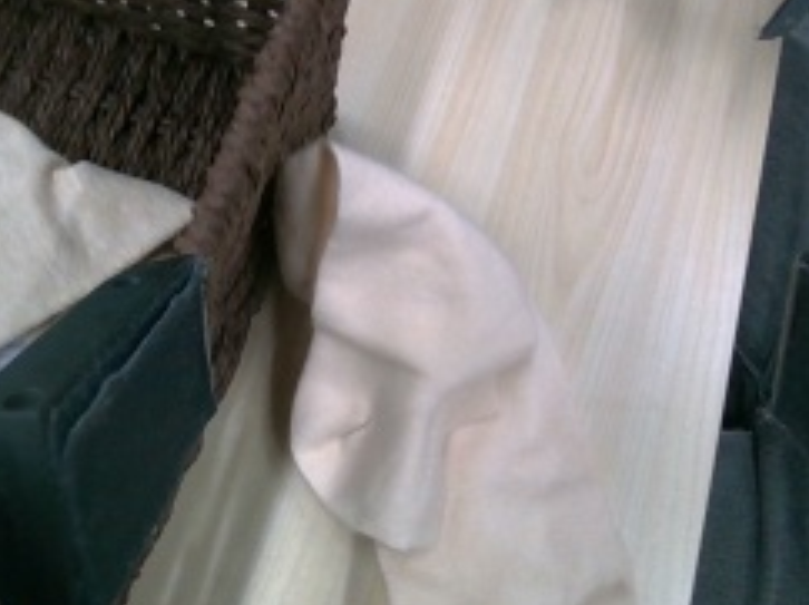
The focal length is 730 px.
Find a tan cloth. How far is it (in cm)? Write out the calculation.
Location: (442, 452)
Edges: (291, 447), (557, 355)
Size in pixels = √((557 - 291)² + (447 - 355)²) = 281 px
Physical size ≈ 10.0 cm
Distance from the camera = focal length × physical size / size in pixels = 730 × 10.0 / 281 = 26.0 cm
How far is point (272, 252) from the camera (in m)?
0.24
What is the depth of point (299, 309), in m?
0.26
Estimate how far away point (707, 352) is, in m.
0.28
